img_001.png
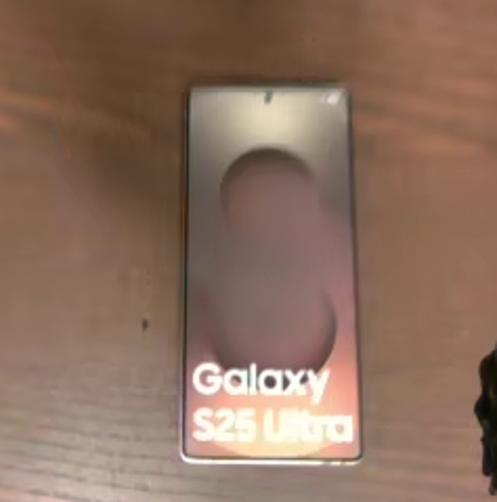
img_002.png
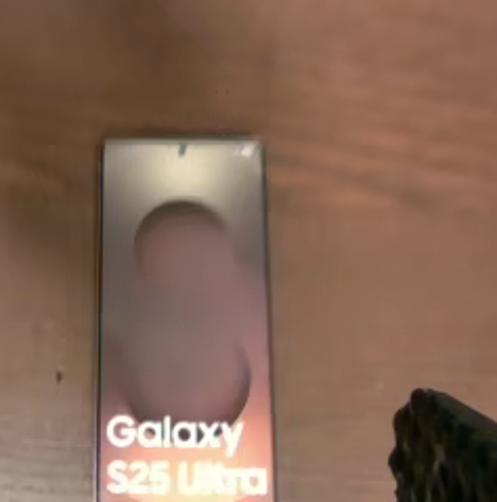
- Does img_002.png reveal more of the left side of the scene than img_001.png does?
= no
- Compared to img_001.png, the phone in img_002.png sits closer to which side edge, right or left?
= left
